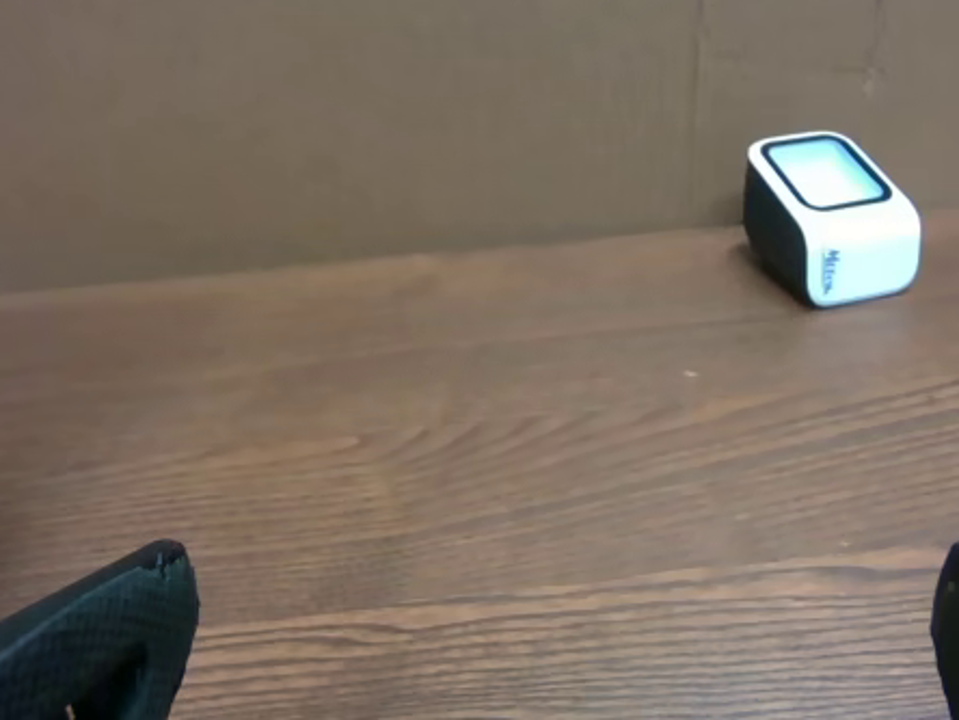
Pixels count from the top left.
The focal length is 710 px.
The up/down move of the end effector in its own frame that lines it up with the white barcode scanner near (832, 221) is 7cm down.
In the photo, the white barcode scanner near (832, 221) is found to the right of the gripper.
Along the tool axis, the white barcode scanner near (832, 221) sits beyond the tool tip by 38cm.
